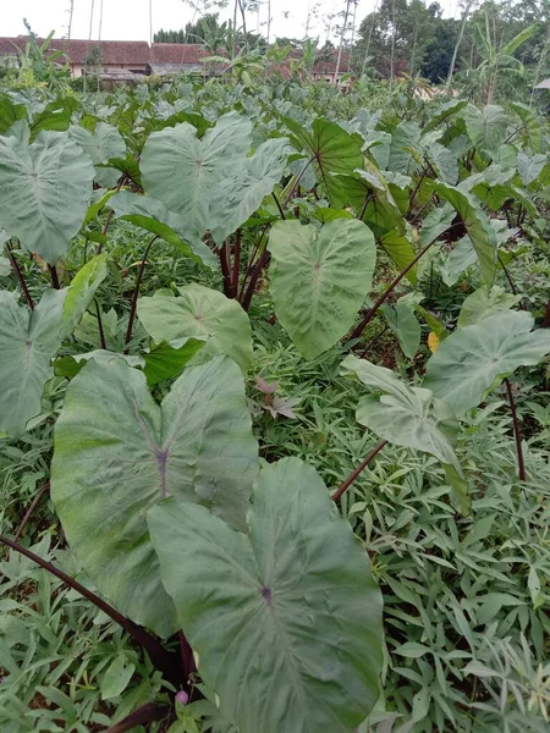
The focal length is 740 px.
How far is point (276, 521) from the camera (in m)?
1.88
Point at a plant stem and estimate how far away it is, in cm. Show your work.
Position in the image: (137, 293)
Opposite edges: (125, 353), (155, 235)
Span in pixels = √((155 − 125)² + (353 − 235)²) = 122 px
Physical span ≈ 40.0 cm
Depth = focal length × physical span / span in pixels = 740 × 40.0 / 122 = 242.6 cm
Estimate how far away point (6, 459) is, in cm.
229.9
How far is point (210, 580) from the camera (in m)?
1.84
